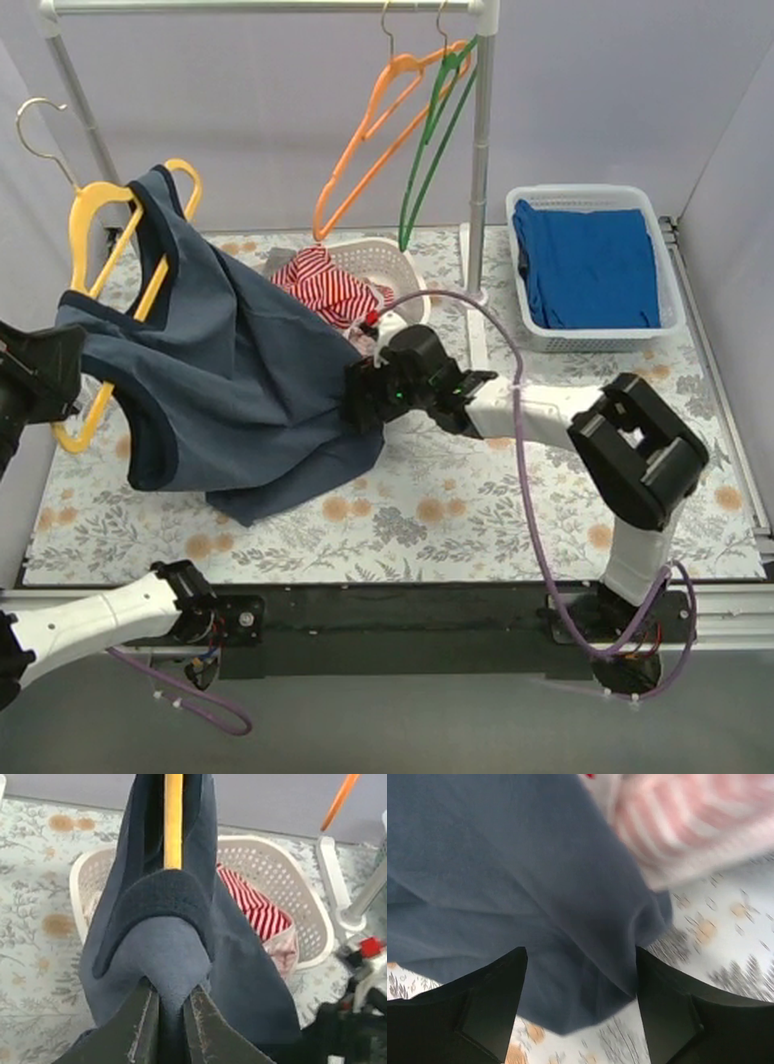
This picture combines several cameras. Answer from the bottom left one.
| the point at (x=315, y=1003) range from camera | 0.762 m |
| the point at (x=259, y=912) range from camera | 0.672 m |
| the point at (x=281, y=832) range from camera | 0.995 m |
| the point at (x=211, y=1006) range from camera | 0.120 m |
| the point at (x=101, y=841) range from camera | 0.836 m |
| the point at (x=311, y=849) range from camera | 0.970 m |
